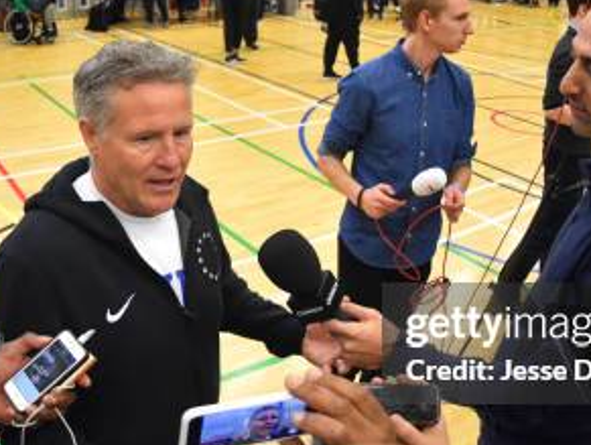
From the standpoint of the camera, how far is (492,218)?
838 centimetres

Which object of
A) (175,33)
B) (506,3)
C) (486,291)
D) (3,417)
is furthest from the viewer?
(506,3)

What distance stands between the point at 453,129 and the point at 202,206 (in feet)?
6.24

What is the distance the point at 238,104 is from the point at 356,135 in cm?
836

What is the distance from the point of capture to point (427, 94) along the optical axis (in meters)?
4.25

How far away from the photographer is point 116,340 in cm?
235

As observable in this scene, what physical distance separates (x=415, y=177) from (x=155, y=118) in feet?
6.55

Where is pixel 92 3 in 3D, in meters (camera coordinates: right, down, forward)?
(-4.38, -4.73, 19.85)

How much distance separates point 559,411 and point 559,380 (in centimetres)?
9

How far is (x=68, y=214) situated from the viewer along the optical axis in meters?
2.36

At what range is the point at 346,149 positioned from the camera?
4.31 meters

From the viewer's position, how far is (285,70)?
14.7 m

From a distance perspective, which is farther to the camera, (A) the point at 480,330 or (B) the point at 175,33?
(B) the point at 175,33

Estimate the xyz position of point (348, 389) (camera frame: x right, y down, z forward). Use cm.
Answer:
(10, 32, 179)

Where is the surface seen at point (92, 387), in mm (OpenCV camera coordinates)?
(-516, 417, 2373)

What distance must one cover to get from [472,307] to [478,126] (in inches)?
334

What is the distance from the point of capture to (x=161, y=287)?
2.43 metres

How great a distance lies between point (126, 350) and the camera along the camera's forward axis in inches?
93.2

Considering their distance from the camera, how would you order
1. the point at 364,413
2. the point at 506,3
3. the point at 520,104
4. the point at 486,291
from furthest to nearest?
the point at 506,3 → the point at 520,104 → the point at 486,291 → the point at 364,413

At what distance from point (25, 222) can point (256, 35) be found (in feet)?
48.1

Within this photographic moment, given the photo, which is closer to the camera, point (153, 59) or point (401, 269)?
point (153, 59)

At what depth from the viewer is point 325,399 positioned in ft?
5.75

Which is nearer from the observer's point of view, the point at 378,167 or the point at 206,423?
the point at 206,423
